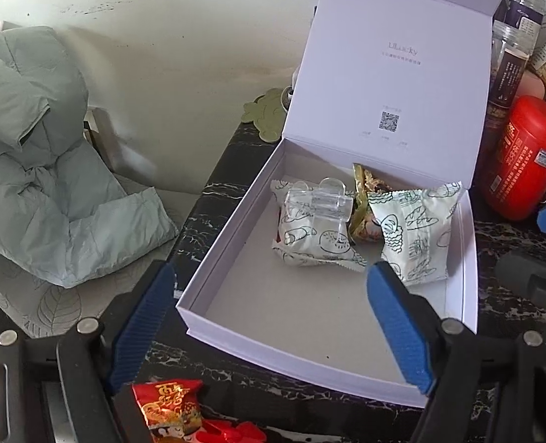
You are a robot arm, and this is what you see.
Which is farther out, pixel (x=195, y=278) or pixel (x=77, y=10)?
Pixel (x=77, y=10)
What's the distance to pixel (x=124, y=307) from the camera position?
8.2 cm
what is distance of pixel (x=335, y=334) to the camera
25.1 cm
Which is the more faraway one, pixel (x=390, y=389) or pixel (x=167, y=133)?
Pixel (x=167, y=133)
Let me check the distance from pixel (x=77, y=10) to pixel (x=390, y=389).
81.2 cm
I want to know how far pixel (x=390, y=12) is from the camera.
27.7 cm
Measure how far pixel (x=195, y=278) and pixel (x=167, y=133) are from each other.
54.3 cm
